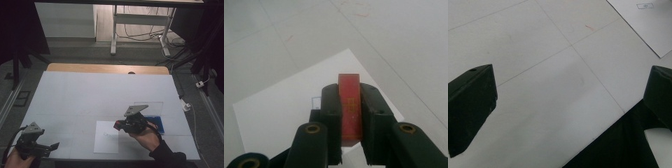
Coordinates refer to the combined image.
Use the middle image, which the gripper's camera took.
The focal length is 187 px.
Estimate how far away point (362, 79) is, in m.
0.203
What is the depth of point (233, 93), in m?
0.214
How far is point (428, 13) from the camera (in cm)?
24.3
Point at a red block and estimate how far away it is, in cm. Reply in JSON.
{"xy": [349, 106], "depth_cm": 9.5}
